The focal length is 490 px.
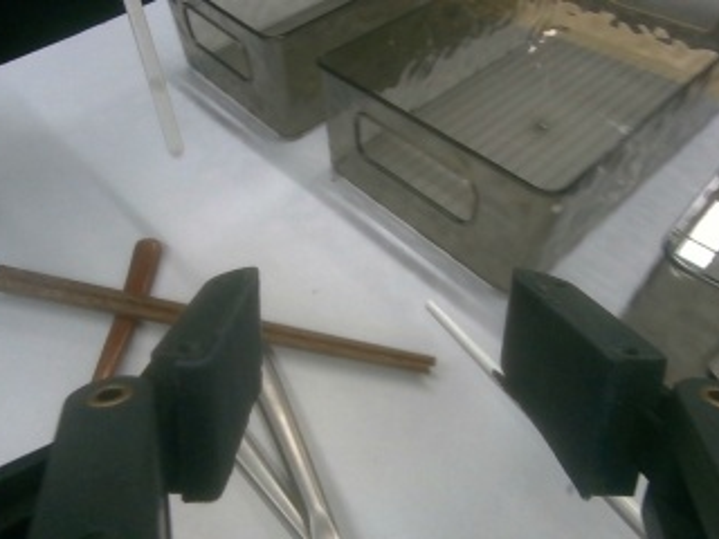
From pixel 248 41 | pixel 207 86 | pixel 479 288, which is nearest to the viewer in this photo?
pixel 479 288

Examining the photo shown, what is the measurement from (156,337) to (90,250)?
0.084 meters

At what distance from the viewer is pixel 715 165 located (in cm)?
31.1

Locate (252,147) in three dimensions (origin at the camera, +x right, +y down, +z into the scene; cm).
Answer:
(-7.5, -8.6, 34.1)

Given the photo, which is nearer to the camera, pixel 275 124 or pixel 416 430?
pixel 416 430

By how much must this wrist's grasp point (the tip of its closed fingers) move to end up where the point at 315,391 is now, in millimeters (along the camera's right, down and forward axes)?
(-25, 49, 118)

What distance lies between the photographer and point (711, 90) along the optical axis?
0.279 m

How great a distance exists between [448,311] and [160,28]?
0.394 metres

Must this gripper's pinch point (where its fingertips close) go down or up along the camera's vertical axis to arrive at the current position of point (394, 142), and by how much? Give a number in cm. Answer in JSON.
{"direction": "up", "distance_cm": 8.5}

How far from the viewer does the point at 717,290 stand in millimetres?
169

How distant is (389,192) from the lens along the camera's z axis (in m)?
0.283

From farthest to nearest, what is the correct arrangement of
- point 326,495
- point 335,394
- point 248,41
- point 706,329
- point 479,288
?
point 248,41
point 479,288
point 335,394
point 326,495
point 706,329

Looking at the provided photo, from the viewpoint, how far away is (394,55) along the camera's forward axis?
305 mm

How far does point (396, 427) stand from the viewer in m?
0.219

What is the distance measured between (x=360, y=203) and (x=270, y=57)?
4.08 inches

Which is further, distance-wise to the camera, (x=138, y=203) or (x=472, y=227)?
(x=138, y=203)

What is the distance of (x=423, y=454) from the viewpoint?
0.694 ft

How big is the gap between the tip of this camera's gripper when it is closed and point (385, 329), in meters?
0.139

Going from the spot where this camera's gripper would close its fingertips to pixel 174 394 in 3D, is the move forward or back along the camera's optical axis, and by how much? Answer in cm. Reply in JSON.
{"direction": "back", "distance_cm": 4.5}

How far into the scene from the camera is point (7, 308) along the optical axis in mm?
266

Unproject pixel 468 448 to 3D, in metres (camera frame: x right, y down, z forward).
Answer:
(0.047, 0.077, 0.213)

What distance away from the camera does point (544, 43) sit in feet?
1.310

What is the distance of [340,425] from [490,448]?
6.6cm

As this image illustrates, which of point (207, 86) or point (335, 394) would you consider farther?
point (207, 86)

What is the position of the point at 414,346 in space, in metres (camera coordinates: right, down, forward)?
(0.027, 0.038, 0.243)

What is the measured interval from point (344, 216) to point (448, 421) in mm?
136

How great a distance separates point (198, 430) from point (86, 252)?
0.265 m
